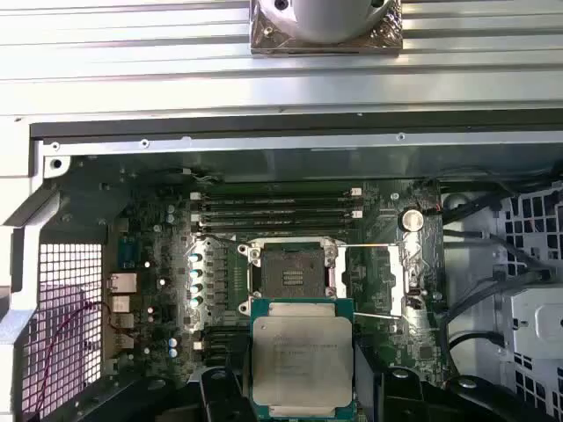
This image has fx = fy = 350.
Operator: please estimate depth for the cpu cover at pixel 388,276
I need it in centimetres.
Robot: 32.8 centimetres or so.
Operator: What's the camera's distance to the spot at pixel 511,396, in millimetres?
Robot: Estimated at 98 millimetres.
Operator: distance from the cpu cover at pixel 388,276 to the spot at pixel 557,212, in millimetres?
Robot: Approximately 142 millimetres.
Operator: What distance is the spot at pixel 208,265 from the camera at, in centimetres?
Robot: About 33.1 centimetres from the camera.
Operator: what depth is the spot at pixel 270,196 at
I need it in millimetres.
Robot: It's about 335 millimetres away.
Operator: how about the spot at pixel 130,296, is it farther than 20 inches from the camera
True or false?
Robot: false
